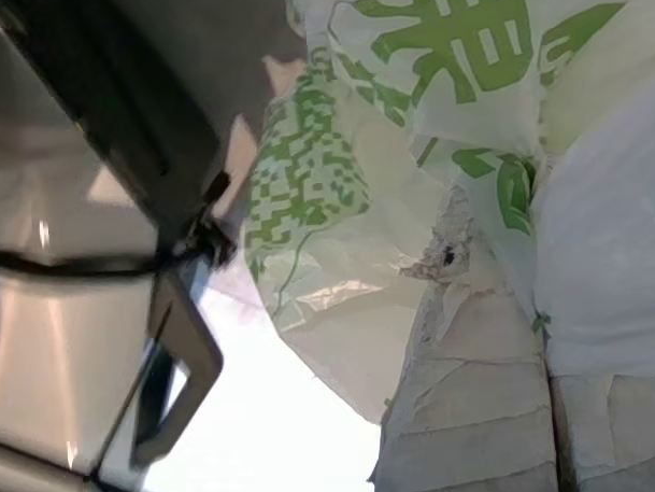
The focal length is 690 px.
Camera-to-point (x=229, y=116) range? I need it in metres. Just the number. 0.630
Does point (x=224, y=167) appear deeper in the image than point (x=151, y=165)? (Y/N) Y.
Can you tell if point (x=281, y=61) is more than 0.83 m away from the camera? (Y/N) N.
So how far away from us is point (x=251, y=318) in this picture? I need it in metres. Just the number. 0.732
